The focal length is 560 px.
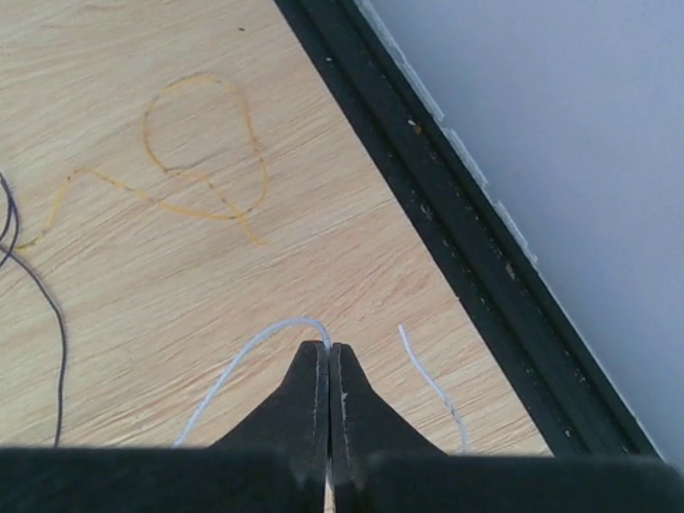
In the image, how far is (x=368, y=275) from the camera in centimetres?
36.1

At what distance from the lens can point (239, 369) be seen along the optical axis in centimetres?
34.4

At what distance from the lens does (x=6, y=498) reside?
0.102ft

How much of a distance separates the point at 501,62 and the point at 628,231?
12.3cm

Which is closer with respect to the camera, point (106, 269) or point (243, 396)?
point (243, 396)

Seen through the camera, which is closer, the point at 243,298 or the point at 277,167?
the point at 243,298

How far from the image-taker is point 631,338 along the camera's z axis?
1.119 ft

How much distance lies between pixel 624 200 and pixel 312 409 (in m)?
0.253

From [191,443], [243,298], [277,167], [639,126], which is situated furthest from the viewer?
[277,167]

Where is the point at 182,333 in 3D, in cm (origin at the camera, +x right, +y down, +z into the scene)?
(-10.1, 4.9, 35.1)

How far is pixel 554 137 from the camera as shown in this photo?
1.050ft

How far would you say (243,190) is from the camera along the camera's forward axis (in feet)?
1.240

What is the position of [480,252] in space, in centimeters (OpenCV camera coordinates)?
(9.9, -0.2, 39.8)

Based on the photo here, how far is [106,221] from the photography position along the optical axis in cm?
37.3

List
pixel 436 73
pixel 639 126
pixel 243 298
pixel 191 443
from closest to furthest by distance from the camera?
pixel 639 126
pixel 191 443
pixel 243 298
pixel 436 73

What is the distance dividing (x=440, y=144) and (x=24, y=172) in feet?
0.988

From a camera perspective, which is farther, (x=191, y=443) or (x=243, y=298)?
(x=243, y=298)

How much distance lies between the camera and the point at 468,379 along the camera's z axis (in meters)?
0.341

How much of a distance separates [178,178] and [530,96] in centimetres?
23.1

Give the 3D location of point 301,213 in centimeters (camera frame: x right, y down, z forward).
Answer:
(-2.7, -2.8, 37.4)

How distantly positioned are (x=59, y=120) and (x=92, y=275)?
4.64 inches

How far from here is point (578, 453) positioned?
13.37 inches

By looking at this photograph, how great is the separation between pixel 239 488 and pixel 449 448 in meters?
0.316
